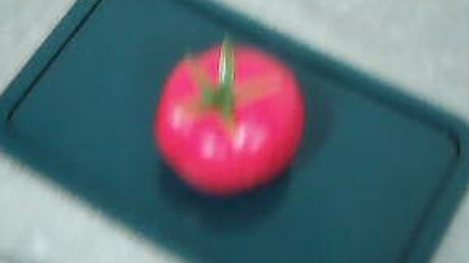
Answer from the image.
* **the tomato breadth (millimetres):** 78
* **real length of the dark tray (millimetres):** 263
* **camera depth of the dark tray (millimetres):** 411
